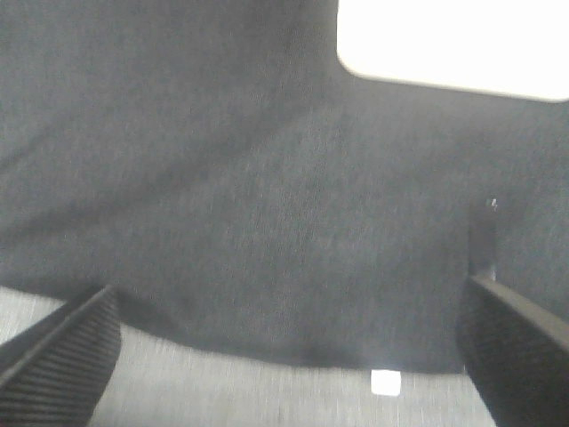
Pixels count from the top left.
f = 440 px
the point at (96,203) range from camera:
35.6 cm
distance from camera to the point at (138,360):
30.8 cm
the point at (25,30) distance to camera:
42.6 cm
front-most of the point at (54,12), the point at (114,401):
The point at (114,401)
